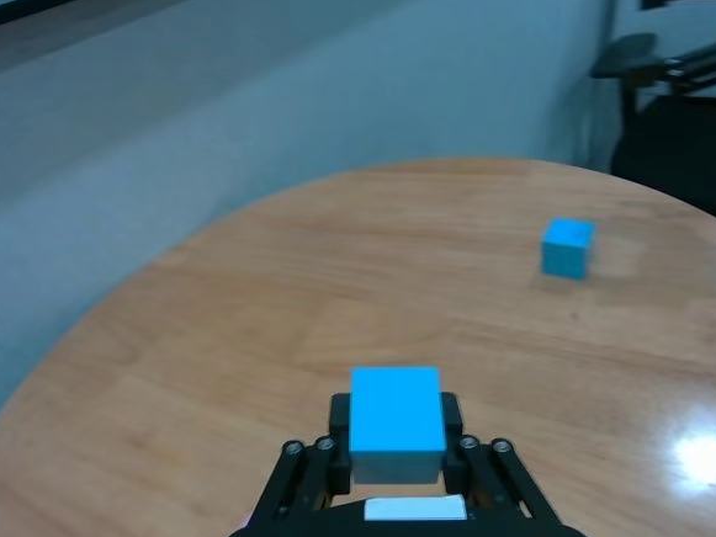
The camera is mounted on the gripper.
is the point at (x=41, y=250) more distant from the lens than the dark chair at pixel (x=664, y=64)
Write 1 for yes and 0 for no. 1
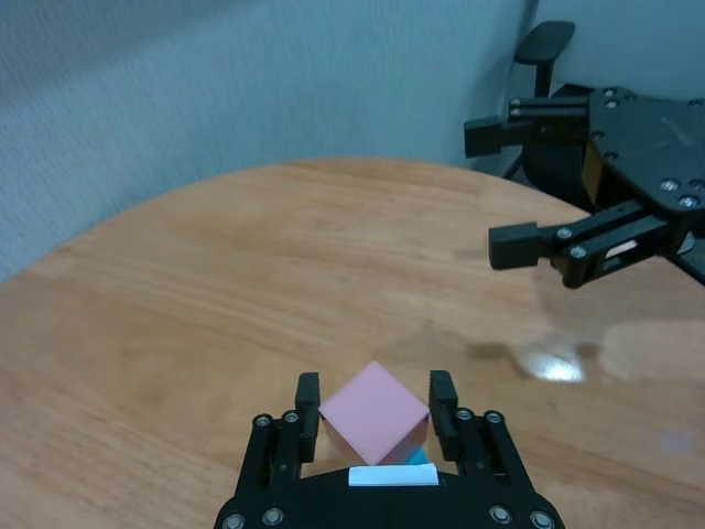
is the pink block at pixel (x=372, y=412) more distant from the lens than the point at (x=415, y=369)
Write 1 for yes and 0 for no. 0
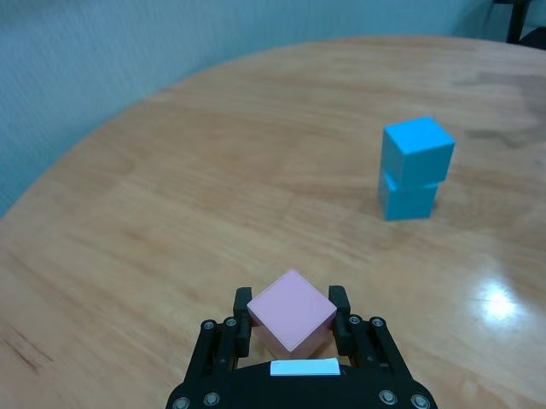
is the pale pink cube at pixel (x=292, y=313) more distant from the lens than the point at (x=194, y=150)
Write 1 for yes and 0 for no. 0
